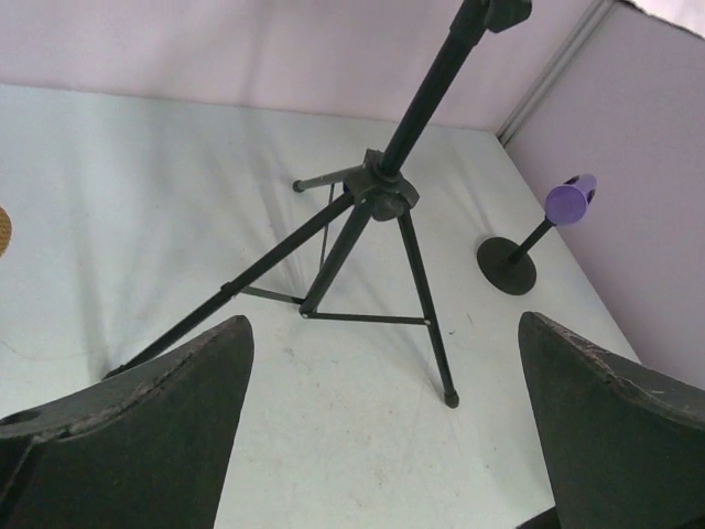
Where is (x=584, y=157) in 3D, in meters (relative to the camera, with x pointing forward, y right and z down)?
(0.900, 0.458, -0.213)

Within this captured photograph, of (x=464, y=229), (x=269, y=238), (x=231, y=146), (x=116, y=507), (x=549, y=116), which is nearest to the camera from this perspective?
(x=116, y=507)

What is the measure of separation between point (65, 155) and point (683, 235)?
92.6cm

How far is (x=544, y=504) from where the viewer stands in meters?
0.57

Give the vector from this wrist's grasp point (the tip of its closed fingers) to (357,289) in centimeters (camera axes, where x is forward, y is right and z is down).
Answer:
(50.8, -0.2, 1.6)

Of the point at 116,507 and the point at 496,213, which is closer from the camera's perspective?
the point at 116,507

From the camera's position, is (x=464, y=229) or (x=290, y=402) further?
(x=464, y=229)

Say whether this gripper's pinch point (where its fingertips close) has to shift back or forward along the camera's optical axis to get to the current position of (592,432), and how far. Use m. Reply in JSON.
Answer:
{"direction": "back", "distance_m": 0.057}

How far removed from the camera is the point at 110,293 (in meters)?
0.53

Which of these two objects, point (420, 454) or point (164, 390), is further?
point (420, 454)

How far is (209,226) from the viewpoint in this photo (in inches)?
24.80

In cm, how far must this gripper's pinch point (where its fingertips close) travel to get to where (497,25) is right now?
22.2

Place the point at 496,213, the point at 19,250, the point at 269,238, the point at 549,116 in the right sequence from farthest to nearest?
the point at 549,116, the point at 496,213, the point at 269,238, the point at 19,250

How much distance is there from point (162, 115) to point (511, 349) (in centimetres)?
62.1

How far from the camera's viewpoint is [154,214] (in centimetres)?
61.1

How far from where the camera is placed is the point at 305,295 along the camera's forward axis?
0.62 m

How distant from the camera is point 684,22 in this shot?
0.839 ft

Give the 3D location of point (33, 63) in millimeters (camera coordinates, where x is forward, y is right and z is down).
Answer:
(637, -408, -259)

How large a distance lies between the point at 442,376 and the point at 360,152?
1.429 ft

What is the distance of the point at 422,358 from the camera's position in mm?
627

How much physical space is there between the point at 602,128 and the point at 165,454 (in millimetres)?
971

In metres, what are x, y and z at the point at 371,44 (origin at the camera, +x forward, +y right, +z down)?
(0.767, 0.032, -0.357)

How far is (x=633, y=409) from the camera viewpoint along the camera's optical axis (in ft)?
0.25

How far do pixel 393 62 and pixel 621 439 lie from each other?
0.82 meters

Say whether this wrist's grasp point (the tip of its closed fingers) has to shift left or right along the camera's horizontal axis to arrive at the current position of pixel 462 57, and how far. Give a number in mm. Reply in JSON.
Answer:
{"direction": "right", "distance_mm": 64}

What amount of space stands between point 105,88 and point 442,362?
0.60m

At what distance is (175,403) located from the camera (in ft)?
0.32
